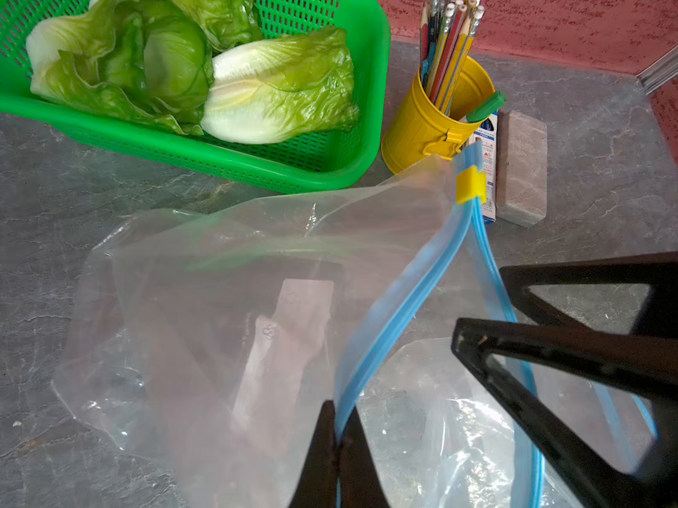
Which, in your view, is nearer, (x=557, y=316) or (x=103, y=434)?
(x=557, y=316)

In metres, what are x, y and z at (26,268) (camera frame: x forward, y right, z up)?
(0.277, -0.305, -0.013)

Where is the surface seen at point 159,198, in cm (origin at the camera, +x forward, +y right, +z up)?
(32.2, -20.3, 5.9)

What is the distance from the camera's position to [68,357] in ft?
0.87

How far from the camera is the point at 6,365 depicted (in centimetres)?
25.4

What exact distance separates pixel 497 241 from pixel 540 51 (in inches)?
16.09

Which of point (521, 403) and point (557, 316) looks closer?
point (521, 403)

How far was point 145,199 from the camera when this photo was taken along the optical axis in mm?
318

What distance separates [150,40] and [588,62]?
0.77m

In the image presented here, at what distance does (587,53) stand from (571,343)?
0.74m

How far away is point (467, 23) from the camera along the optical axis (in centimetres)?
23.3

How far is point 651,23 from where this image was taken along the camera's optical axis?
0.51 metres

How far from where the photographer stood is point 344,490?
62mm

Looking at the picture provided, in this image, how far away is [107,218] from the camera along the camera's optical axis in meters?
0.30

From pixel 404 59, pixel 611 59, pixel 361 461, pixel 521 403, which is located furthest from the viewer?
pixel 611 59

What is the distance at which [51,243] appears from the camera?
287 mm

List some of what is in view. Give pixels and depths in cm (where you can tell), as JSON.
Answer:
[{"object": "green basket", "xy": [199, 157], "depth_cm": 24.4}, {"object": "grey block", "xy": [522, 167], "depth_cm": 40.2}, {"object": "yellow slider", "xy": [470, 185], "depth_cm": 11.2}, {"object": "clear zipper bag", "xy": [242, 286]}]

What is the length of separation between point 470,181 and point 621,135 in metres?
0.65
